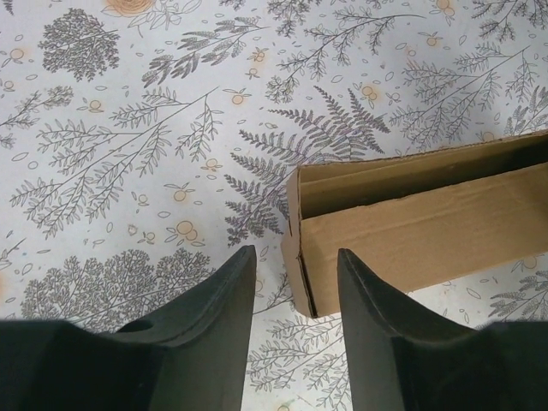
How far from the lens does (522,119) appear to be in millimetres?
300

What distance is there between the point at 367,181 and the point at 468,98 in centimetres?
16.9

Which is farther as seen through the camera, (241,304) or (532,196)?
(532,196)

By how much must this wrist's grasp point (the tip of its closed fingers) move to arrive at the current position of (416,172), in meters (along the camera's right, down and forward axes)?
(0.072, -0.039, 0.057)

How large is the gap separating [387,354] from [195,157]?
244 mm

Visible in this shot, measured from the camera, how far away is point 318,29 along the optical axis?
310 millimetres

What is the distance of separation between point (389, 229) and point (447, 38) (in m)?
0.23

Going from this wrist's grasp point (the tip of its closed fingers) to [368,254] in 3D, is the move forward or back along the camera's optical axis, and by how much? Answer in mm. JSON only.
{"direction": "forward", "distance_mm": 32}

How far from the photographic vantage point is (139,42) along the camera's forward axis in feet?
0.99

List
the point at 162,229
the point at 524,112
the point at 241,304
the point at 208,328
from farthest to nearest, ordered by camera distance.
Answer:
1. the point at 524,112
2. the point at 162,229
3. the point at 241,304
4. the point at 208,328

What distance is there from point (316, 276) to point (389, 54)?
222 mm

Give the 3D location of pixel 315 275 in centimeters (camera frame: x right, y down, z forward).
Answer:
(2.1, 3.4, 18.0)

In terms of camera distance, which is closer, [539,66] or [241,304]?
[241,304]

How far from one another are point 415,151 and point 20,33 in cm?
32.3

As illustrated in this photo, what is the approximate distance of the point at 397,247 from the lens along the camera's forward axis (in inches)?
7.16

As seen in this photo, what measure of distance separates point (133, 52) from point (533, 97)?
13.38 inches

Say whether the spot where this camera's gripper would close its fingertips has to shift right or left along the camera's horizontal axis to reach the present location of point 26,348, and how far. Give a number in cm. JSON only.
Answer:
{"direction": "left", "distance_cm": 3.2}

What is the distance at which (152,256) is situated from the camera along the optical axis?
26.9 centimetres

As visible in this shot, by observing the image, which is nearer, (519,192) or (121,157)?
(519,192)

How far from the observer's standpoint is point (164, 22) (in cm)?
30.7

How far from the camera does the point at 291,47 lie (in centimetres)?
30.6

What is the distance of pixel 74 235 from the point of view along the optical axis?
0.887ft

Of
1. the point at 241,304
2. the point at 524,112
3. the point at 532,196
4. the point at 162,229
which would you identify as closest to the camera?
the point at 241,304

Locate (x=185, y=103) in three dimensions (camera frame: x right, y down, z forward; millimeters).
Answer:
(-68, -79, 293)

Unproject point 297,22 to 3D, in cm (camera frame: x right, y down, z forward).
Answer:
(2.0, -15.4, 31.1)

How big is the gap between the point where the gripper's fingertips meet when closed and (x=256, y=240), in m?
0.13

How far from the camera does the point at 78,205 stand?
0.28 metres
